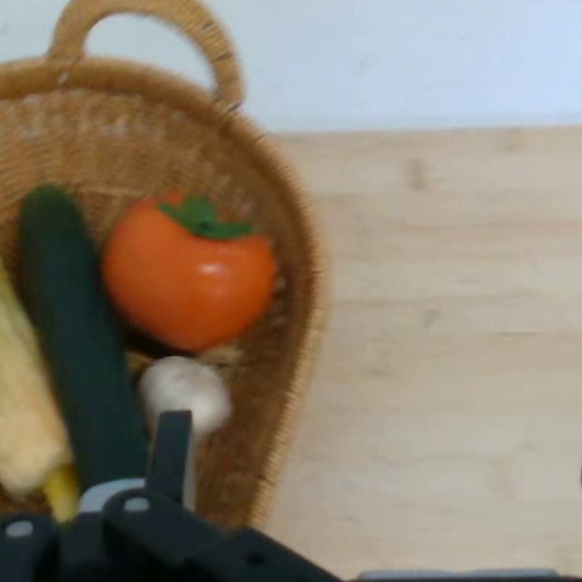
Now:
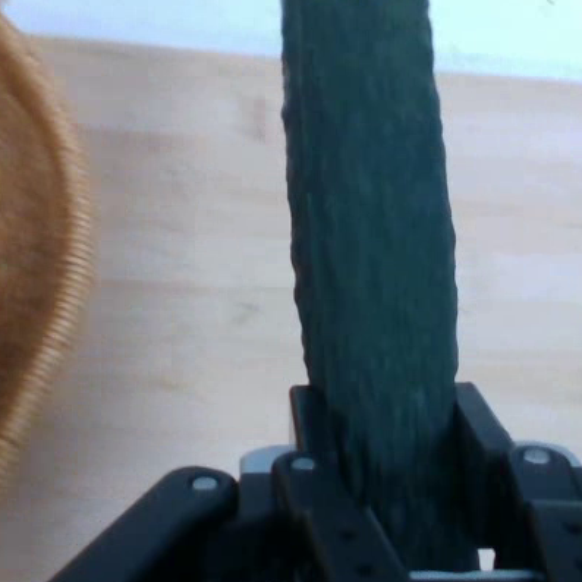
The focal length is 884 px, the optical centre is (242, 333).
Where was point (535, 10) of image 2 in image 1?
out of view
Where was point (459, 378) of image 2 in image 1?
out of view
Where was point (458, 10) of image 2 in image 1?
[562, 81]
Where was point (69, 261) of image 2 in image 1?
[315, 271]
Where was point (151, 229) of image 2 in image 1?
[349, 261]
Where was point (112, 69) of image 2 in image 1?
[305, 151]
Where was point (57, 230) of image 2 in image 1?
[299, 255]
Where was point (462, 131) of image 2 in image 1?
[580, 167]
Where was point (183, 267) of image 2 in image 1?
[377, 287]
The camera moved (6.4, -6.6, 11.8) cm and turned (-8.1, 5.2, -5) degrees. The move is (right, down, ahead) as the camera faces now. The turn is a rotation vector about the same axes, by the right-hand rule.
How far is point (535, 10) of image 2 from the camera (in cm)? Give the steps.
Same point in image 1: out of view, so can't triangulate
Estimated depth ~ 47.2 cm
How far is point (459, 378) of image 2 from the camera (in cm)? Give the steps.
Same point in image 1: out of view, so can't triangulate
Estimated depth ~ 40.8 cm
